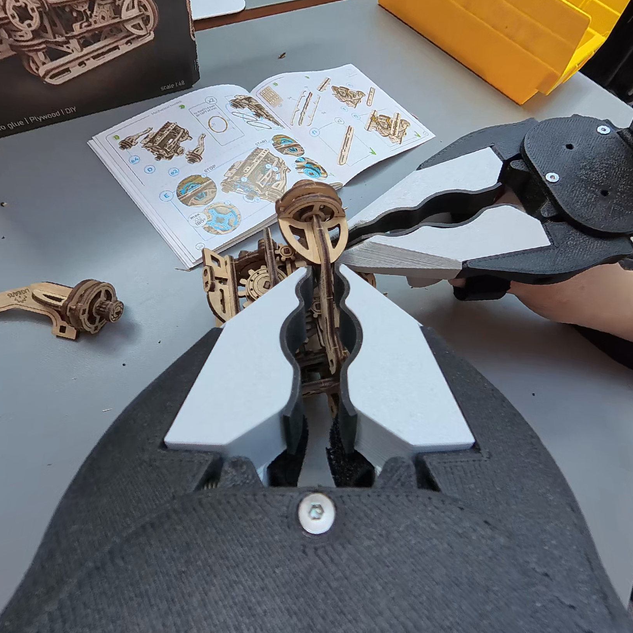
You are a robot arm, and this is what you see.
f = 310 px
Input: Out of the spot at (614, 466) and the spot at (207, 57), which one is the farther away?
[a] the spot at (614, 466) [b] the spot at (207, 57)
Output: b
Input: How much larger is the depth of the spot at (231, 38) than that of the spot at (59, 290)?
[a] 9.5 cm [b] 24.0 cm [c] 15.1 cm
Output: c
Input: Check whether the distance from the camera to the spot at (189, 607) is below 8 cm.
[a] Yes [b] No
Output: a
